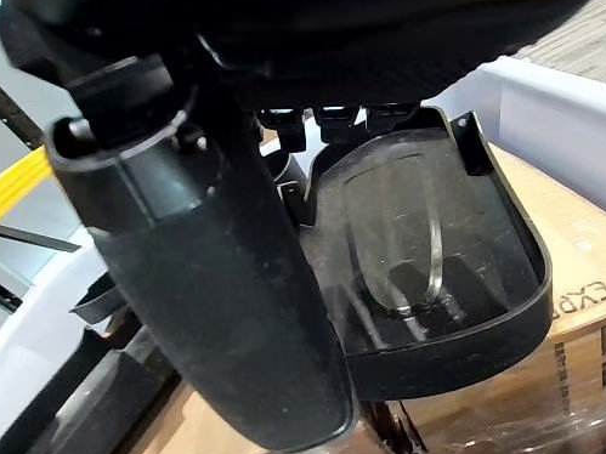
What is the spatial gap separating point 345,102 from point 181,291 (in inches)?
1.83

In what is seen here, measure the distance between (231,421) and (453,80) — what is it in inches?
3.34

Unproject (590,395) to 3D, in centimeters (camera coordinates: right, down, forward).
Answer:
(14.5, 8.5, 18.4)

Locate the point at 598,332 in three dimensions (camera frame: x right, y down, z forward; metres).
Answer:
(0.127, 0.045, 0.158)

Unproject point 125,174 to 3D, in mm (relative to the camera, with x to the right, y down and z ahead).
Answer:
(-26, -8, 53)

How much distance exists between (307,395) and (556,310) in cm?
13.1

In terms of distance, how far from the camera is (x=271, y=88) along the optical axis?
0.07 m

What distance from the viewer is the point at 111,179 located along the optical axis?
5.4cm

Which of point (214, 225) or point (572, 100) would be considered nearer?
point (214, 225)

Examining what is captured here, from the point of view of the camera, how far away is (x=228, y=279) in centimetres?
6.4

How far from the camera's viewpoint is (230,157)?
0.06m

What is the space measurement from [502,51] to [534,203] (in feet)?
0.53

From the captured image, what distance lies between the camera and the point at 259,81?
65 millimetres

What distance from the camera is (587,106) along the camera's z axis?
0.563ft

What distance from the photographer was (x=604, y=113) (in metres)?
0.16

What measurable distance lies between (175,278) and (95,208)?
17mm

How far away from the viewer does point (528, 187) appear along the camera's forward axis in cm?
20.4

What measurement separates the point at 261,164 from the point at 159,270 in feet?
0.09

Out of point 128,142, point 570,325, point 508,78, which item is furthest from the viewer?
point 508,78

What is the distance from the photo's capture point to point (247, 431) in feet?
0.28

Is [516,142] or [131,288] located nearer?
[131,288]

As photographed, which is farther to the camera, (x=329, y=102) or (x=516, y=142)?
(x=516, y=142)

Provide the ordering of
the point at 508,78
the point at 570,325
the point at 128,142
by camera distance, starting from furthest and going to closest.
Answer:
the point at 508,78, the point at 570,325, the point at 128,142
